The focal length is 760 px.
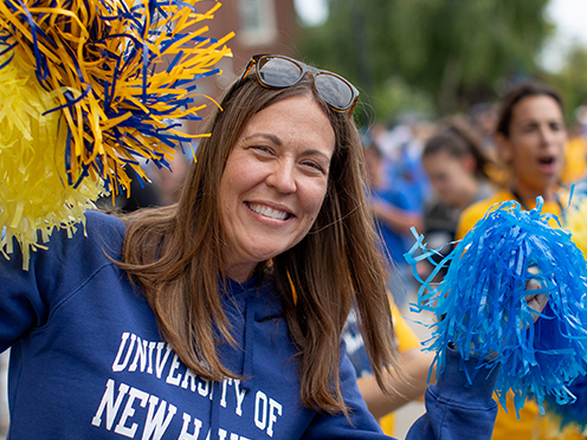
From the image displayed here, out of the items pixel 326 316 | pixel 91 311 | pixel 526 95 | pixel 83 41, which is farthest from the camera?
pixel 526 95

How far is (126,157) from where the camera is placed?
57.3 inches

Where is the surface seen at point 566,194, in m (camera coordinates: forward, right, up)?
(2.91, 1.05, 0.10)

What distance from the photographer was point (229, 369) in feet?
5.52

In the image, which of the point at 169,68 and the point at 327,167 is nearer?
the point at 169,68

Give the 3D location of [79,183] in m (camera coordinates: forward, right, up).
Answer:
(1.41, -0.39, 0.07)

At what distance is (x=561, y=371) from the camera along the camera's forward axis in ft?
5.18

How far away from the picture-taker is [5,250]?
57.8 inches

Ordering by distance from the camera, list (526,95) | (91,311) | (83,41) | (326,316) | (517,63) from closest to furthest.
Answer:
(83,41), (91,311), (326,316), (526,95), (517,63)

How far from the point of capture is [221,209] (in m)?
1.75

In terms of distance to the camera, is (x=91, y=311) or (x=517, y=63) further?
(x=517, y=63)

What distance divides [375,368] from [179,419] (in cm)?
56

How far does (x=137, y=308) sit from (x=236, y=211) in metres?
0.31

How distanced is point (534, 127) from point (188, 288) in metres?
1.85

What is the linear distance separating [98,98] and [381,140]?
45.3 feet

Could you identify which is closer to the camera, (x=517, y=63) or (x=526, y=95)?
(x=526, y=95)

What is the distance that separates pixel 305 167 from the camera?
5.73 feet

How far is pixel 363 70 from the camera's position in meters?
21.6

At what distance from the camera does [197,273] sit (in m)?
1.71

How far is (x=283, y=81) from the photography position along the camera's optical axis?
1749mm

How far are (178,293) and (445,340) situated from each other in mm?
577

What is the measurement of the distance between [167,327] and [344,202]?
23.3 inches

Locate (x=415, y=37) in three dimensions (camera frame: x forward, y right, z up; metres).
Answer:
(26.66, 4.31, 6.44)
